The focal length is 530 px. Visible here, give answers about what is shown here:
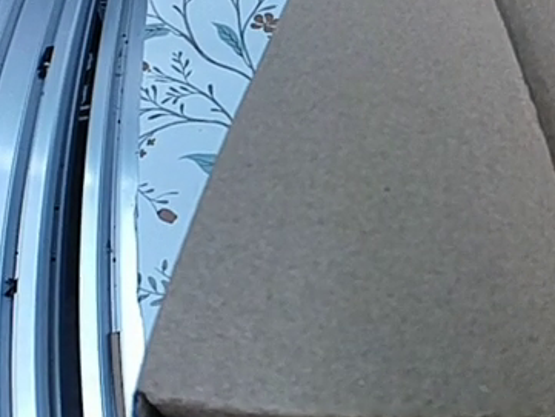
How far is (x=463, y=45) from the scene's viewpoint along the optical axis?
91 mm

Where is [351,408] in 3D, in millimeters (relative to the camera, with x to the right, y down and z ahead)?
(6, 19, 46)

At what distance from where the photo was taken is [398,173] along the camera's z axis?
68 mm

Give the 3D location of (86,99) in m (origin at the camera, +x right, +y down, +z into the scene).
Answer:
(-0.100, -0.053, 0.256)

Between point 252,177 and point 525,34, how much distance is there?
0.205 feet

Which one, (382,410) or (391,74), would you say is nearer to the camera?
(382,410)

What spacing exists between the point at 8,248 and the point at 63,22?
0.14m

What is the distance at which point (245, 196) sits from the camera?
2.68 inches

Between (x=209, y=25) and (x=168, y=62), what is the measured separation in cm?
3.3

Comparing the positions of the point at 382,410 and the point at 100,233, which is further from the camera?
the point at 100,233

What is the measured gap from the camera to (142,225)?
209 mm

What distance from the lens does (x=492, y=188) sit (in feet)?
0.21

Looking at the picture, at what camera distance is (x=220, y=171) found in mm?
72

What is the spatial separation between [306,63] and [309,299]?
0.05 metres

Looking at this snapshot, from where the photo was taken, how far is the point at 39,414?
0.17 meters

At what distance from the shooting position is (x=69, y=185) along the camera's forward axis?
231 millimetres

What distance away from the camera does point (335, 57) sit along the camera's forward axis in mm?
91

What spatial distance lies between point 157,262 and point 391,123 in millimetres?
145

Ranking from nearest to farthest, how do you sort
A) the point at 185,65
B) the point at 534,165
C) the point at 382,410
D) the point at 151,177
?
the point at 382,410, the point at 534,165, the point at 151,177, the point at 185,65

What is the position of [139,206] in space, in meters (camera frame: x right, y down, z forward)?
(-0.057, 0.000, 0.213)

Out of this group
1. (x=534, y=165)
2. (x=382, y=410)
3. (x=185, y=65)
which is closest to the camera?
(x=382, y=410)

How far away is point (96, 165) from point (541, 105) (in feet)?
0.67
